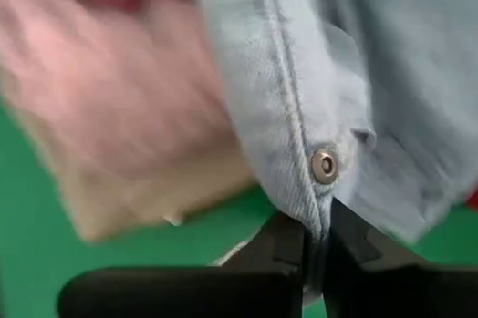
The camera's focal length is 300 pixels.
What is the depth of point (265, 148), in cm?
8.0
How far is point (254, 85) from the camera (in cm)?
7.7
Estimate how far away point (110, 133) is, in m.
0.215
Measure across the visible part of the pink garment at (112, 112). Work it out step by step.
Physical size: about 12.1 cm
Edge pixels: (112, 10), (112, 172)
Size in the image = 172 - 10 = 162 px
